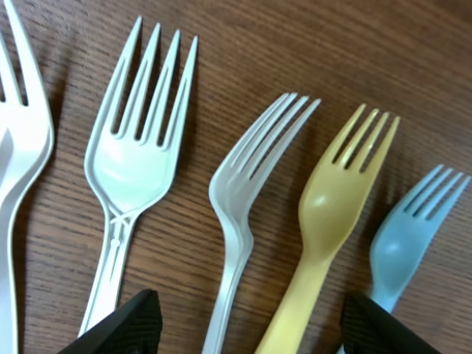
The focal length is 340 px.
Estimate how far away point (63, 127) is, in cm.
11.1
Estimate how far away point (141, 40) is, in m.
0.109
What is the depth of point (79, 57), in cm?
10.7
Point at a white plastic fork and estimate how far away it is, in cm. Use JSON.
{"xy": [130, 164], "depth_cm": 10.9}
